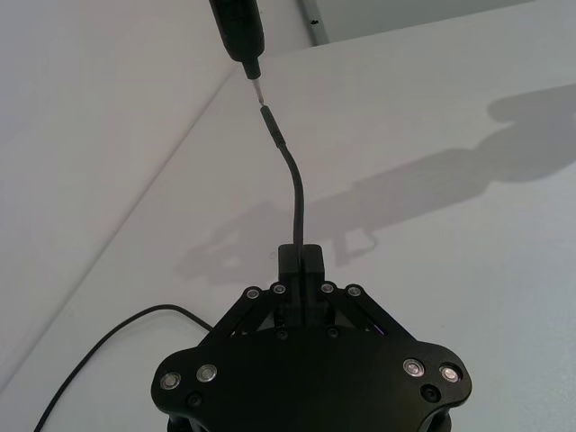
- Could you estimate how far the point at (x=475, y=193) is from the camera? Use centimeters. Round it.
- Around 35 cm.
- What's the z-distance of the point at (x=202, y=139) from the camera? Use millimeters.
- That's 602 mm.
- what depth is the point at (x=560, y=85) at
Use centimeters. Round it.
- Roughly 42 cm.
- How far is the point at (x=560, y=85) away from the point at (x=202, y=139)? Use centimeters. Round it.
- Best guess: 51 cm.
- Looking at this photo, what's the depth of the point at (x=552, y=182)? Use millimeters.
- Roughly 326 mm.
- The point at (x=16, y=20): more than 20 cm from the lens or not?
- Yes
